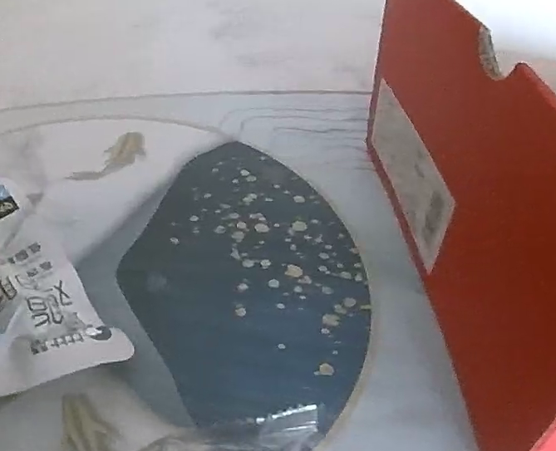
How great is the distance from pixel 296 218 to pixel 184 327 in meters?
0.081

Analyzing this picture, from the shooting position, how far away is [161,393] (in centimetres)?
20.1

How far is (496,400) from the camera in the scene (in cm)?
18.7

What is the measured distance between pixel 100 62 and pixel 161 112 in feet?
0.271

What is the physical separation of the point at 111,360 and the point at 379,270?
117 mm

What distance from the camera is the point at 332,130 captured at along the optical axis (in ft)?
1.123

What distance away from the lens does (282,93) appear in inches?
14.67

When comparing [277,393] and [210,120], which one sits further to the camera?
[210,120]

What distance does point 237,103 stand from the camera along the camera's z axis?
14.09 inches

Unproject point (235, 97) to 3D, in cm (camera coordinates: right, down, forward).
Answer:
(-2.4, -7.6, 36.2)

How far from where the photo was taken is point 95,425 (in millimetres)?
188

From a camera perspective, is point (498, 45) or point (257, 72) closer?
point (498, 45)

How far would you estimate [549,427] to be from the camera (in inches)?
6.07

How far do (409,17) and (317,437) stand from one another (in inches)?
7.01

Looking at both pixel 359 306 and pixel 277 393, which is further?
pixel 359 306

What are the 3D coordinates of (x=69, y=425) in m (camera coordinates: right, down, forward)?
(-0.068, 0.065, 0.186)

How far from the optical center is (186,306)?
0.761 ft

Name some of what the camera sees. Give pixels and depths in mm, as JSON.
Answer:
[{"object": "round marble-look table", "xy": [124, 37], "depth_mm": 423}]
